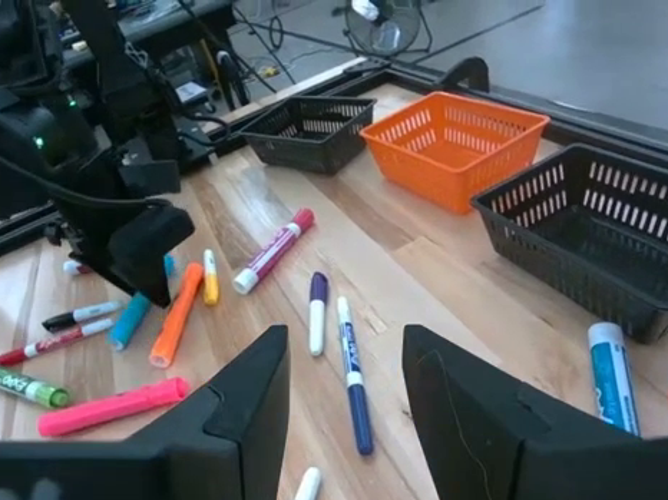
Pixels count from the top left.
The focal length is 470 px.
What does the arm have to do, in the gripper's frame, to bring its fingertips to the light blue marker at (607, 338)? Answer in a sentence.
In the end effector's own frame, reaching the light blue marker at (607, 338) takes a move of 0.172 m right, 0.085 m down and 0.147 m forward.

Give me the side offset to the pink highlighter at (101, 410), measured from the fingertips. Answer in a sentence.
The side offset from the fingertips to the pink highlighter at (101, 410) works out to 0.163 m left.

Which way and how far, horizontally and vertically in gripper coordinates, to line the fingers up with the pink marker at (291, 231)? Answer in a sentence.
Aligning the claw with the pink marker at (291, 231) in the tool frame takes 0.020 m left and 0.081 m down.

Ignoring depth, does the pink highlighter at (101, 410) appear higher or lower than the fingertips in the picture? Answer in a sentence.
The pink highlighter at (101, 410) is lower in the picture.

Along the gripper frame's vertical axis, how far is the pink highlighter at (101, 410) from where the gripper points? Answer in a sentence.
For the arm to point straight at the pink highlighter at (101, 410), its up/down shift in the gripper's frame is 0.175 m down.

